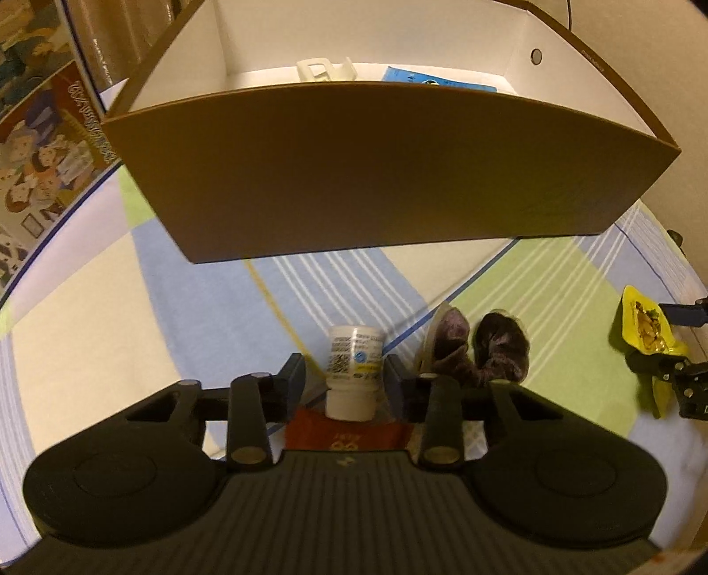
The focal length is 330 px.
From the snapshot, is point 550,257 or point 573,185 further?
point 550,257

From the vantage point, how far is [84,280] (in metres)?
0.18

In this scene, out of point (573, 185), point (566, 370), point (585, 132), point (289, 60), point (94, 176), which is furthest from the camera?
point (289, 60)

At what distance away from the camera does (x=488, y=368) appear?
0.15 metres

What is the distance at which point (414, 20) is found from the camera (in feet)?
0.84

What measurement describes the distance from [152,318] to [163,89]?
13.6 cm

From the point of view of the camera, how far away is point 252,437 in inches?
2.68

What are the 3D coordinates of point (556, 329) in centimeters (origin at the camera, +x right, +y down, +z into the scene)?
(14.3, 3.0, 19.3)

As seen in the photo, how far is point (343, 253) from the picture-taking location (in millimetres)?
205

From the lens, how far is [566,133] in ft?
0.40

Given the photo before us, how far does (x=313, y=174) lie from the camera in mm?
138

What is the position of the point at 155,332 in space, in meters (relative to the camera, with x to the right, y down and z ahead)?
(-0.115, 0.029, 0.175)

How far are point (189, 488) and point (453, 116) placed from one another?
0.464 ft

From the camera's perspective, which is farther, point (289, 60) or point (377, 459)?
point (289, 60)

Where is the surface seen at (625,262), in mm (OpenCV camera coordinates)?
(253, -20, 221)

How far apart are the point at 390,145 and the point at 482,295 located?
11.9 centimetres

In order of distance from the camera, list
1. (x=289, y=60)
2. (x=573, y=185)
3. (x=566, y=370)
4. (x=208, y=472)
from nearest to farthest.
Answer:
(x=208, y=472), (x=573, y=185), (x=566, y=370), (x=289, y=60)

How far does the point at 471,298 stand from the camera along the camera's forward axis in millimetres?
199

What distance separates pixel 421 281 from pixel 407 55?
0.27 m

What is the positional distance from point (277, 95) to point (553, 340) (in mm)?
212

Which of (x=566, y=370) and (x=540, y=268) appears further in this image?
(x=540, y=268)

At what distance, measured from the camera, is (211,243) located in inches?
6.94

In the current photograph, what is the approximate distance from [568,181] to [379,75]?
0.23m
